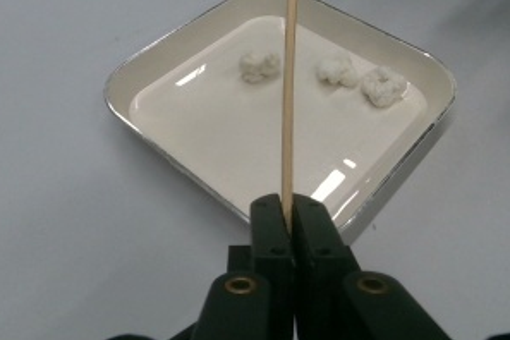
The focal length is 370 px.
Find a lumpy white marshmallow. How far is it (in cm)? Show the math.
Pixel: (383, 83)
Opposite edges: (370, 72), (398, 100)
Size in the image = √((398 − 370)² + (100 − 72)²) = 40 px
True size ≈ 2.2 cm
Distance = focal length × true size / size in the image = 370 × 2.2 / 40 = 20.4 cm
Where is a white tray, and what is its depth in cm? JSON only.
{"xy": [203, 115], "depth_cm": 20.6}
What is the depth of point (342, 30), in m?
0.232
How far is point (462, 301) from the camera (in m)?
0.155
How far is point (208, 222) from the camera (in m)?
0.174
